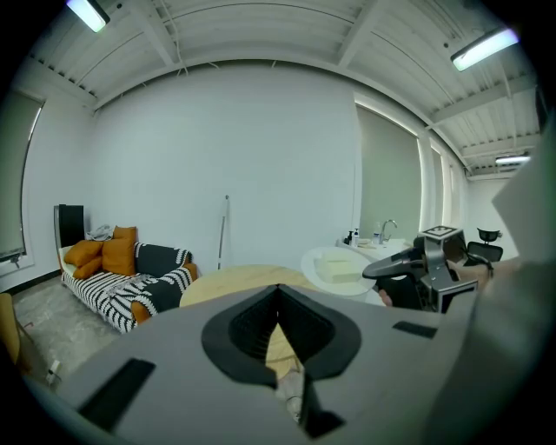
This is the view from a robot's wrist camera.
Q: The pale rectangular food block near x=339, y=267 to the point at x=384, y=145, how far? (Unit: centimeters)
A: Roughly 183 cm.
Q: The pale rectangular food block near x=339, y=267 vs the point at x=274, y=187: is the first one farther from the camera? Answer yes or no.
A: No.
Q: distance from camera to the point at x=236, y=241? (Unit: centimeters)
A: Roughly 106 cm.
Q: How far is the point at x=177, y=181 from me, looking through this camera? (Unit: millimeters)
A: Roughly 962 mm.
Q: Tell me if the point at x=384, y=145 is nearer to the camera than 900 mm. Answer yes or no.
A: No.
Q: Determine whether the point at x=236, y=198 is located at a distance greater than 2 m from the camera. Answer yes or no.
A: No.
